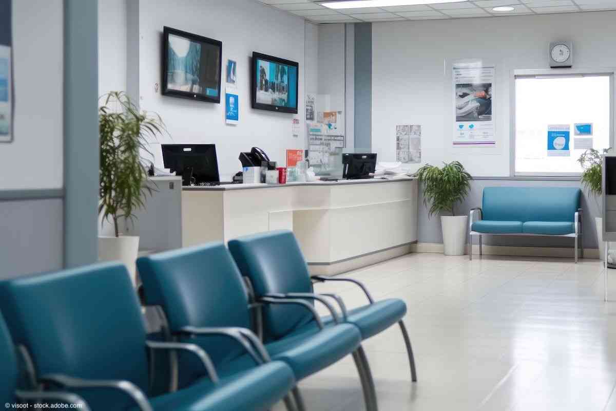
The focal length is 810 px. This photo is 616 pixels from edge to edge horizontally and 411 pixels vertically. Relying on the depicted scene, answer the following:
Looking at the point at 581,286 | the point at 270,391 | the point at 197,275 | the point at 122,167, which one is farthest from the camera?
the point at 581,286

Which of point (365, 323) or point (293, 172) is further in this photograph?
point (293, 172)

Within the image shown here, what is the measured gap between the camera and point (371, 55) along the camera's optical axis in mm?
11289

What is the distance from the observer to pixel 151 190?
5.92m

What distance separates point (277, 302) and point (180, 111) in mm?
4968

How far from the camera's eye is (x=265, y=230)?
7.52 metres

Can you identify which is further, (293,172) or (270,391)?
(293,172)

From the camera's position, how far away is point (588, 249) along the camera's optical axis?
34.1 ft

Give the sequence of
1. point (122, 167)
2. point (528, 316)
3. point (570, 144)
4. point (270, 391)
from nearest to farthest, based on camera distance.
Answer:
point (270, 391) → point (122, 167) → point (528, 316) → point (570, 144)

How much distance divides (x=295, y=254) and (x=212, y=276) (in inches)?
35.4

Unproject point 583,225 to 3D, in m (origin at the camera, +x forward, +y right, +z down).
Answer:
(10.43, 3.55, 0.25)

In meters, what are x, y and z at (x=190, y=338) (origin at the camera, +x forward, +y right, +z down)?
(3.14, -0.46, 0.52)

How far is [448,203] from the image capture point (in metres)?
10.8

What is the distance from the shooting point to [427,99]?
1109cm

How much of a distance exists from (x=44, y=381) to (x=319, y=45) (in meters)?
9.51

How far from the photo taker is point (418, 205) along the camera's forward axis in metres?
11.3

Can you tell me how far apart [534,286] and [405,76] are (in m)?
4.19

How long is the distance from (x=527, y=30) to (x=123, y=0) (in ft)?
17.9

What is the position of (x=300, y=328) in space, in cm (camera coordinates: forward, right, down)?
(404, -4, 61)

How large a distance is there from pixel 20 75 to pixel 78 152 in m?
0.46

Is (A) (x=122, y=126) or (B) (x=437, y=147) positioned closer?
(A) (x=122, y=126)

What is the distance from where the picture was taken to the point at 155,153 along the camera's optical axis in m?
7.89

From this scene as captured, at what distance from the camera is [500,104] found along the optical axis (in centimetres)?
1077
